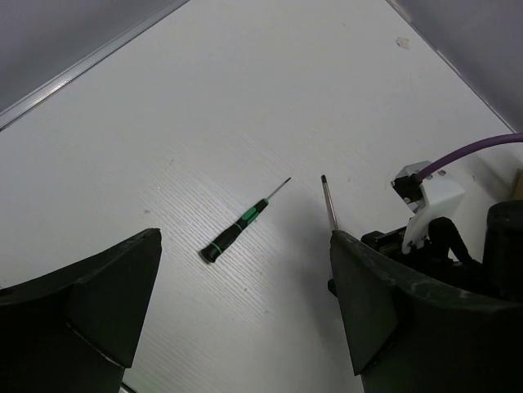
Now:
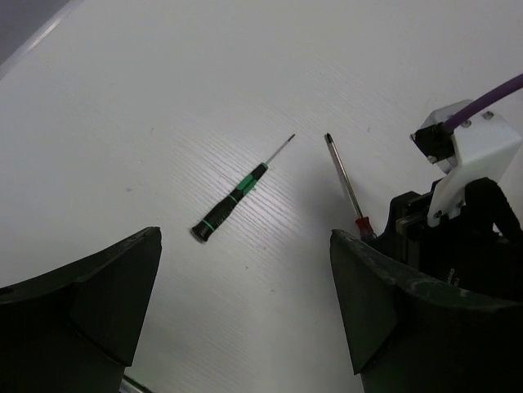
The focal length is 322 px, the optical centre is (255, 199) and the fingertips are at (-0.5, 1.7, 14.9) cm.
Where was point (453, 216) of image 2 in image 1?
[419, 247]
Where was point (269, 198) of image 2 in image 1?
[267, 230]
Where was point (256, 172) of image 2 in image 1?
[258, 205]
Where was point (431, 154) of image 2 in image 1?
[407, 196]
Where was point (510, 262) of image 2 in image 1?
[463, 279]
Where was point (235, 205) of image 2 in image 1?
[240, 233]
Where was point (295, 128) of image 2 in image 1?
[291, 172]
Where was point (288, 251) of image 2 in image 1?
[281, 277]
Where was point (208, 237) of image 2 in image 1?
[216, 259]
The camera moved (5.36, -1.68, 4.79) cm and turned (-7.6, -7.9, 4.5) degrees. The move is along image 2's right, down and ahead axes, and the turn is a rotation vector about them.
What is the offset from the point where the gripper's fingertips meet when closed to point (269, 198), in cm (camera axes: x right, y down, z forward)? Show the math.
Match in image 1: (267, 230)
Lens distortion: small
With the camera's turn undone = (267, 230) rotated by (7.6, 7.9, -4.5) degrees = (313, 184)
Shift in x = 313 − 269 = 44 px
Pixels from centre = 313 − 255 = 58 px
Depth = (focal length × move right − pixels from centre × move ahead) ÷ shift = (322 × 5.36 − 58 × 4.79) ÷ 44 = (1725.92 − 277.82) ÷ 44 = 1448.1 ÷ 44 = 32.9 cm
Right of the camera = (x − centre x) × depth ÷ focal length = (269 − 255) × 32.9 ÷ 322 = 1.4 cm
Down from the camera = (y − centre y) × depth ÷ focal length = (198 − 199) × 32.9 ÷ 322 = -0.1 cm
Offset = (right, down, depth) − fingertips = (1.4, -0.1, 32.9) − (-0.5, 1.7, 14.9) = (1.9, -1.8, 18.0) cm
Would the fingertips close on that exact spot? no
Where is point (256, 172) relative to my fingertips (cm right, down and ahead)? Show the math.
Match in image 1: (258, 205)
Lens distortion: small
With the camera's turn undone = (258, 205) rotated by (7.6, 7.9, -4.5) degrees = (302, 160)
Shift in x = 302 − 256 = 46 px
Pixels from centre = 302 − 255 = 47 px
Depth = (focal length × move right − pixels from centre × move ahead) ÷ shift = (322 × 5.36 − 47 × 4.79) ÷ 46 = (1725.92 − 225.13) ÷ 46 = 1500.79 ÷ 46 = 32.6 cm
Right of the camera = (x − centre x) × depth ÷ focal length = (256 − 255) × 32.6 ÷ 322 = 0.1 cm
Down from the camera = (y − centre y) × depth ÷ focal length = (172 − 199) × 32.6 ÷ 322 = -2.7 cm
Offset = (right, down, depth) − fingertips = (0.1, -2.7, 32.6) − (-0.5, 1.7, 14.9) = (0.6, -4.4, 17.7) cm
Would the fingertips close on that exact spot? no
